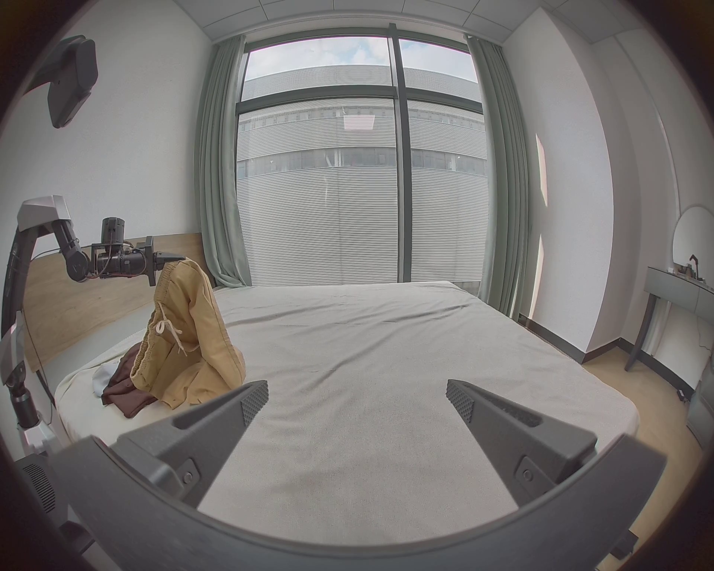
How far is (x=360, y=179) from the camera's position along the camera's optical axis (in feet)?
4.719

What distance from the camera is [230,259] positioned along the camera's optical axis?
137.8 cm

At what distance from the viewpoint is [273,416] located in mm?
374

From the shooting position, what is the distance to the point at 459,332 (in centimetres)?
72.0

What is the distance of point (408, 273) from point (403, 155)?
36.12 inches

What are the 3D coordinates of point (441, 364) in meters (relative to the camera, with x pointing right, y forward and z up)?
(0.257, 0.536, -0.240)

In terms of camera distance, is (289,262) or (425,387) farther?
(289,262)

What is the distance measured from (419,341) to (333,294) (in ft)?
2.341

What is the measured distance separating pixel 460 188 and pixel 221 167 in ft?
6.238

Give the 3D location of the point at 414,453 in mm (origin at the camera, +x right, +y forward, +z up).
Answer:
(108, 282, -313)

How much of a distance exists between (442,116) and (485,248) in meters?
1.203

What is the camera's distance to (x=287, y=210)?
1.471 meters

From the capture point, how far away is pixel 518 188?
1.188m

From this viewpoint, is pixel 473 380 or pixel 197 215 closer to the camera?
pixel 473 380

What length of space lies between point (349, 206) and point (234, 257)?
39.70 inches

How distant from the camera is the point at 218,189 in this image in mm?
1200

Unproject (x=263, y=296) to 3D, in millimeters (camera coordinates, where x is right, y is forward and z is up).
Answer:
(-636, 1229, -69)

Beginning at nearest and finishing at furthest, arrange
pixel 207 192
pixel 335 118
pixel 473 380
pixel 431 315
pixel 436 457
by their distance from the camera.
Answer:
pixel 436 457 < pixel 473 380 < pixel 431 315 < pixel 207 192 < pixel 335 118

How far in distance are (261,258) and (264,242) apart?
0.137 m

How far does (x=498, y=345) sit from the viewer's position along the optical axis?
59.6 cm

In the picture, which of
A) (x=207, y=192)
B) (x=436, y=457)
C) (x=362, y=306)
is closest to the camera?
(x=436, y=457)

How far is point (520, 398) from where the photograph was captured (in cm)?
34.9

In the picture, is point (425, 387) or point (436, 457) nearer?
point (436, 457)
